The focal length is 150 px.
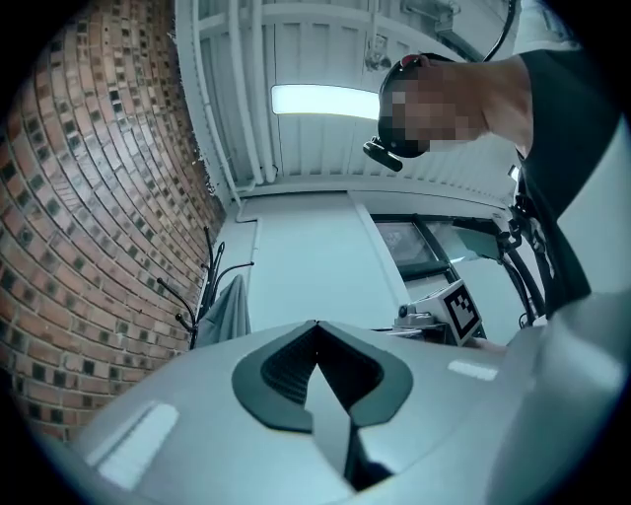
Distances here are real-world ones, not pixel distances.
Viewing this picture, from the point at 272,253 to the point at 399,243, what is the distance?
1396 mm

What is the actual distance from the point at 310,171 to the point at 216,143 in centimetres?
96.5

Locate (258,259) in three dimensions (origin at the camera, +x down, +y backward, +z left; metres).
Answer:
(0.065, -1.011, 0.396)

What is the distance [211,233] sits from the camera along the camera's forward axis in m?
1.036

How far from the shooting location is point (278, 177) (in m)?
1.493

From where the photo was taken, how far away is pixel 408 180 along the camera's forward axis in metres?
1.642

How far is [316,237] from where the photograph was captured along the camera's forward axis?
3.804ft

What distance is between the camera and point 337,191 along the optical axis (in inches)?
62.68

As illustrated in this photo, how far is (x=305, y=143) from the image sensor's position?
50.28 inches

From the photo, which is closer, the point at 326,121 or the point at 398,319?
the point at 398,319

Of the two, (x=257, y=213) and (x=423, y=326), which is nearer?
(x=423, y=326)

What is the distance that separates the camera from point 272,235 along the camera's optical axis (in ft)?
3.809

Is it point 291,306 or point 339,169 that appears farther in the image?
point 339,169

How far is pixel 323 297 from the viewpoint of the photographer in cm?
86.3

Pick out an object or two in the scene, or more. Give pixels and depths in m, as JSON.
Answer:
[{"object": "garment", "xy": [229, 311], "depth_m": 0.333}, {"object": "rack", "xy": [207, 287], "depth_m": 0.475}]

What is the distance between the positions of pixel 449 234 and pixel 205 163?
9.584ft

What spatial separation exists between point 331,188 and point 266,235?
0.862m

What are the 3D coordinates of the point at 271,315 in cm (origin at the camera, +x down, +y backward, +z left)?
(36.7, -78.8, 24.5)
